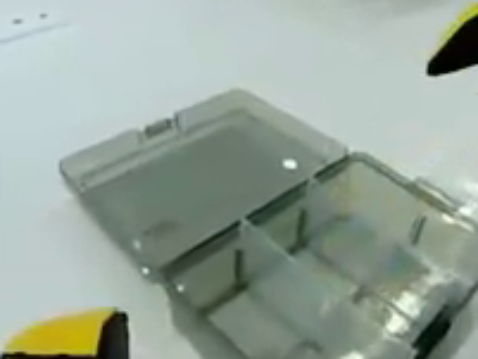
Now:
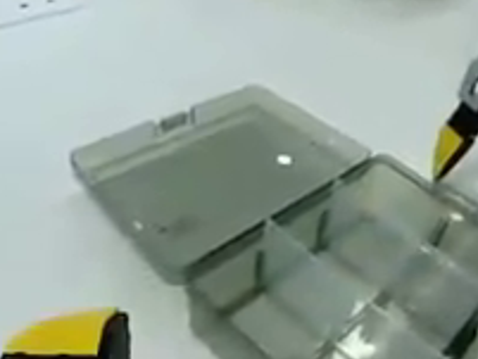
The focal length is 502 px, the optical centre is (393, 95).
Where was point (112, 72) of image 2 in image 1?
[102, 83]
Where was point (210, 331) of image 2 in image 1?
[191, 329]
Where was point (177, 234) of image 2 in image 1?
[158, 236]
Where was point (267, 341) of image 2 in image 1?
[243, 337]
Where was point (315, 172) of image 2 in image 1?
[293, 172]
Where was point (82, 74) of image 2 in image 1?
[73, 86]
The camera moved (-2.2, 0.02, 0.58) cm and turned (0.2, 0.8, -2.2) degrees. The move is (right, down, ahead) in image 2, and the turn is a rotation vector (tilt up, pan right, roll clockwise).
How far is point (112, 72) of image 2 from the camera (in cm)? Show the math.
Match in image 1: (102, 83)
Lens distortion: too large to triangulate
Estimated depth ≈ 38.4 cm
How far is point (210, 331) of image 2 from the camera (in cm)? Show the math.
Match in image 1: (191, 329)
Lens distortion: too large to triangulate
Estimated depth ≈ 21.0 cm
